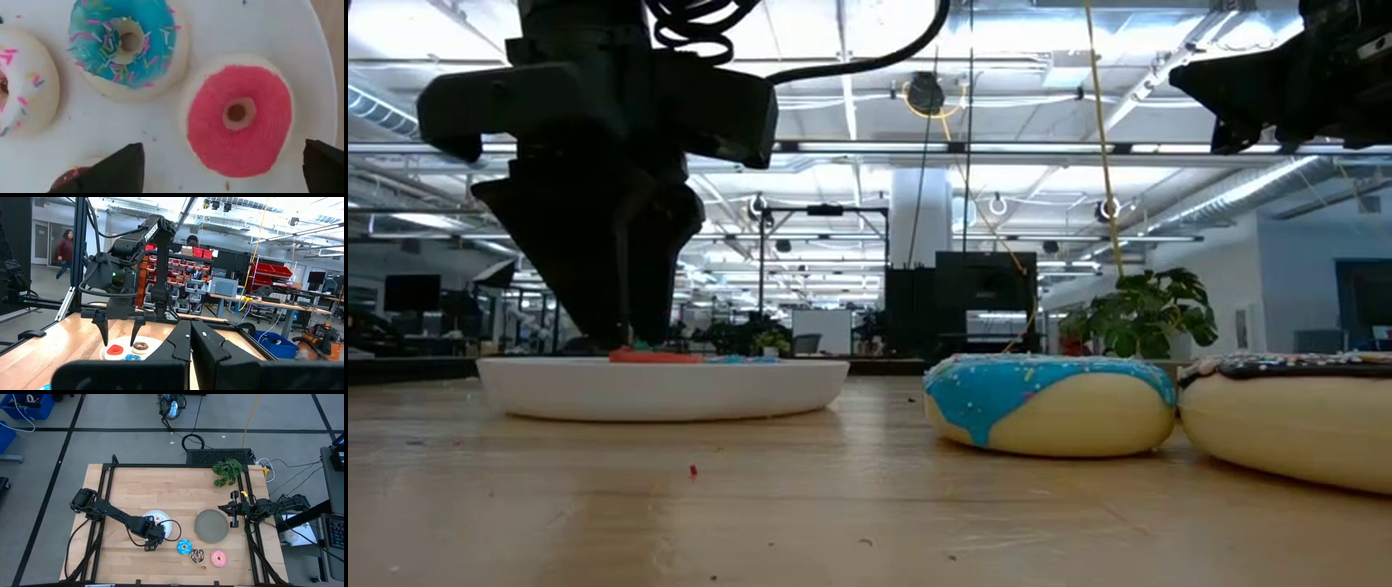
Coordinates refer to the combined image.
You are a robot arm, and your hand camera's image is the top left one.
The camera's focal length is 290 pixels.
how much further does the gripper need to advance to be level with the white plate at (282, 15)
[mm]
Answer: 24 mm.
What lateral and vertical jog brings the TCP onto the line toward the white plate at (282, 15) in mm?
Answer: 25 mm to the right; 47 mm up.
